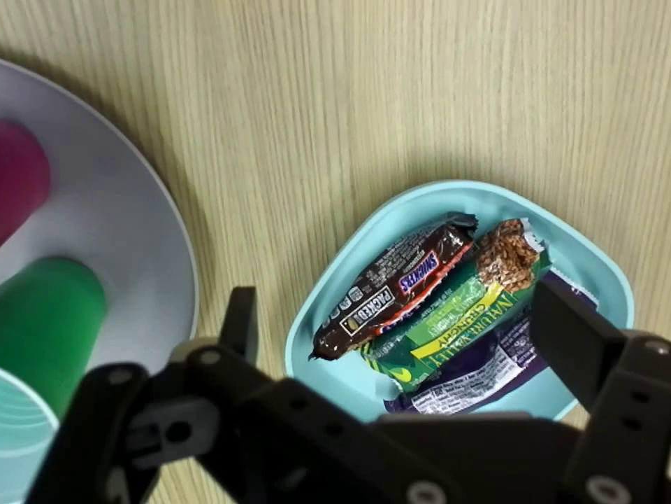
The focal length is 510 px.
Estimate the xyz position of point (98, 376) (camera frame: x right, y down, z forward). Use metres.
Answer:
(-0.050, 0.026, 0.104)

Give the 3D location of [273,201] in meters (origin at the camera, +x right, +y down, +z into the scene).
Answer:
(-0.037, -0.030, 0.301)

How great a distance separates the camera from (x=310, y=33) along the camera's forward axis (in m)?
0.27

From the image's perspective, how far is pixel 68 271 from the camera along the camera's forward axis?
295 mm

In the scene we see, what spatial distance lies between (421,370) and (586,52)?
0.20m

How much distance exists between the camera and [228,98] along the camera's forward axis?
0.905 feet

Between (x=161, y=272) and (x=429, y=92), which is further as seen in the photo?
(x=161, y=272)

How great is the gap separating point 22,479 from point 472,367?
0.836ft

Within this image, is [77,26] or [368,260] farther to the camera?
[368,260]

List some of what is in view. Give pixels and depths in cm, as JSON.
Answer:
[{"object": "grey plate", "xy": [140, 231], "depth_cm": 29.7}, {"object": "green Nature Valley bar", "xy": [456, 318], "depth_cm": 30.8}, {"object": "light blue dish", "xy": [314, 309], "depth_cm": 32.3}, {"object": "purple-wrapped bar", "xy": [477, 379], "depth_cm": 32.7}, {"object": "brown Snickers", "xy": [395, 288], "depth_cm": 30.5}]

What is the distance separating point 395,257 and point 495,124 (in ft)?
0.30

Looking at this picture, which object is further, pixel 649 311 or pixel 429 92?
pixel 649 311

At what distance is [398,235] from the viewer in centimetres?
31.2

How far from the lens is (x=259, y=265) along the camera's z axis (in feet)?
1.04

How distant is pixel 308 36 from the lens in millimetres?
266

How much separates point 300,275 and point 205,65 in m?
0.13

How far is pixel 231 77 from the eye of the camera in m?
0.27

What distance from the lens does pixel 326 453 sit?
8.1 centimetres
